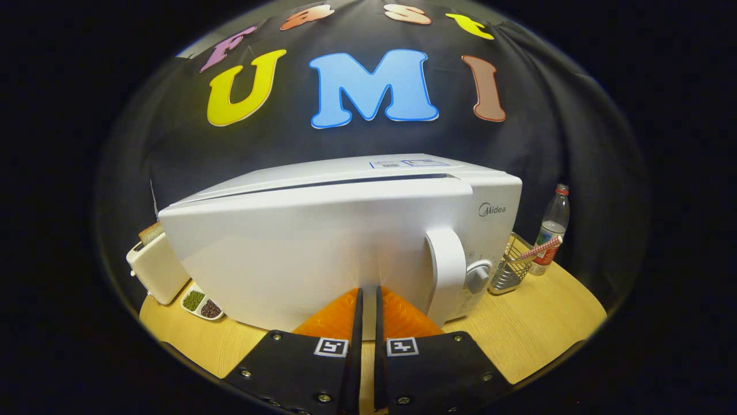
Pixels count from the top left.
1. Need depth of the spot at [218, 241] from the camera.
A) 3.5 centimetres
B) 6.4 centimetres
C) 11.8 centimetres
C) 11.8 centimetres
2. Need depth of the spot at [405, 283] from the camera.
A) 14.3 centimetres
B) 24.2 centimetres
A) 14.3 centimetres
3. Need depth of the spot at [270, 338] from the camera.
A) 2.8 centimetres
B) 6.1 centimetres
B) 6.1 centimetres
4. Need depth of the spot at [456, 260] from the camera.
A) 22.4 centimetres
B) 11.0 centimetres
B) 11.0 centimetres
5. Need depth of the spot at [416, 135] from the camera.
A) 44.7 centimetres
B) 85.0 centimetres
A) 44.7 centimetres
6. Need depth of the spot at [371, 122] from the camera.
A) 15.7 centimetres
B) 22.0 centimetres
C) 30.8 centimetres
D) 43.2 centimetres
D) 43.2 centimetres
